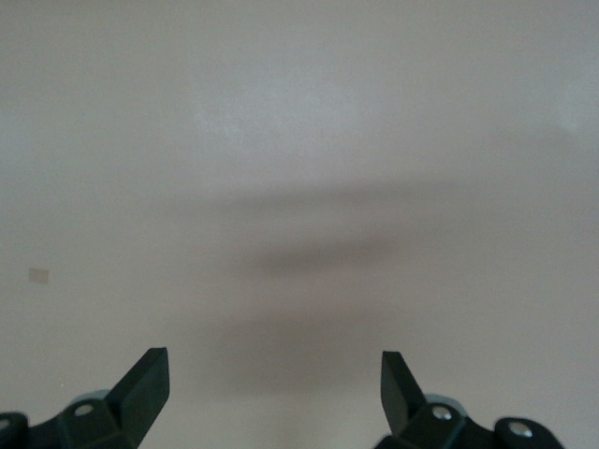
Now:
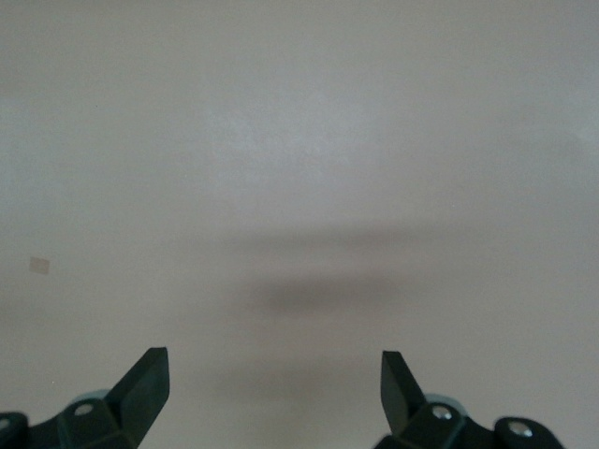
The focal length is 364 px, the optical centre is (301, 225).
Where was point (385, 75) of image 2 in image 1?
[377, 74]
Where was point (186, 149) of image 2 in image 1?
[179, 155]
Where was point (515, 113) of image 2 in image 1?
[508, 110]
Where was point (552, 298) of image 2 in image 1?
[541, 289]
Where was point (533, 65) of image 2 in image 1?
[527, 61]
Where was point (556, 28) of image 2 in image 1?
[550, 22]
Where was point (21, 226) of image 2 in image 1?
[16, 238]
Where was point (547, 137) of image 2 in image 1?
[540, 133]
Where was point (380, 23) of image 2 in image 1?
[372, 21]
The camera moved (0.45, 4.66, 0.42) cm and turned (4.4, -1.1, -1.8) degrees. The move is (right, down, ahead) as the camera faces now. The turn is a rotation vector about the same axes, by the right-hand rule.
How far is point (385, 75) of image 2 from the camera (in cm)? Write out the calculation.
Match in image 1: (377, 74)
Lens distortion: small
Without the rotation = (377, 74) rotated by (-4.4, 1.1, 1.8) degrees = (386, 108)
Parallax in y = 108 − 75 = 33 px
Pixels from centre = 108 − 225 = -117 px
Depth = (focal length × move down − pixels from centre × move ahead) ÷ parallax = (364 × 4.66 − (-117) × 0.42) ÷ 33 = (1696.24 − (-49.14)) ÷ 33 = 1745.38 ÷ 33 = 52.9 cm
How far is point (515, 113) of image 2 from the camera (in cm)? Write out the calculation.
Match in image 1: (508, 110)
Lens distortion: small
Without the rotation = (508, 110) rotated by (-4.4, 1.1, 1.8) degrees = (516, 146)
Parallax in y = 146 − 113 = 33 px
Pixels from centre = 146 − 225 = -79 px
Depth = (focal length × move down − pixels from centre × move ahead) ÷ parallax = (364 × 4.66 − (-79) × 0.42) ÷ 33 = (1696.24 − (-33.18)) ÷ 33 = 1729.42 ÷ 33 = 52.4 cm
